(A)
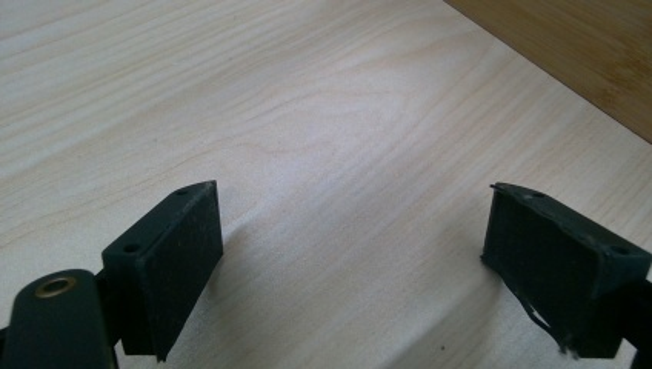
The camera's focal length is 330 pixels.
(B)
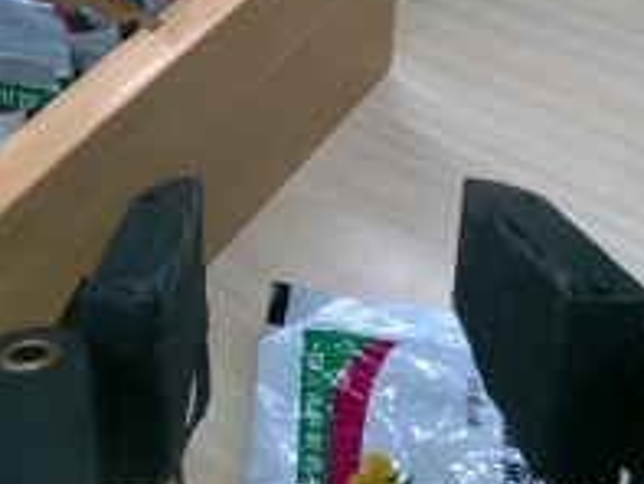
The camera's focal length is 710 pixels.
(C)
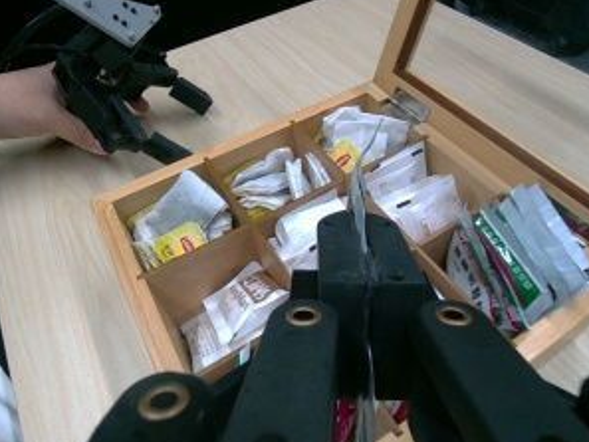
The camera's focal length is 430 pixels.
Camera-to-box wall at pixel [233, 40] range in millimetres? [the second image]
149
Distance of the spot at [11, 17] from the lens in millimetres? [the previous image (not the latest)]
148
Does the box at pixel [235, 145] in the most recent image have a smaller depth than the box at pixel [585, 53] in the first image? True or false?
false
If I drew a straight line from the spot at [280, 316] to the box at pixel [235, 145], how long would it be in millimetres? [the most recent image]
254
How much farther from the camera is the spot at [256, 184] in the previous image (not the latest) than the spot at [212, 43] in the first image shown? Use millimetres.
46
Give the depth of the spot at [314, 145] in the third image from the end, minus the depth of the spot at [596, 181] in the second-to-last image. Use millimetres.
-86
